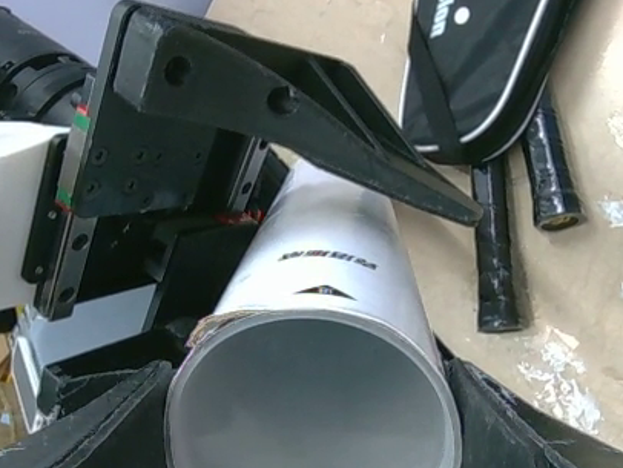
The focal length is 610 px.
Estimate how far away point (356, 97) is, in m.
0.222
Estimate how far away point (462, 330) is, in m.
0.427
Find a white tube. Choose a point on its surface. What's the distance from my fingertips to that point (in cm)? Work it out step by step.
Where the fingertips would meet: at (313, 370), depth ≈ 14.9 cm
White tube: at (315, 427), depth ≈ 14.4 cm
Forward = object depth − fingertip depth = 14.4 − 14.9 = -0.5 cm
Right of the fingertips ≈ 0.1 cm
Down from the fingertips ≈ 1.3 cm
Straight-line distance = √(forward² + right² + down²) = √((-0.5)² + 0.1² + 1.3²) = 1.4 cm
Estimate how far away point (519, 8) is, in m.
0.374
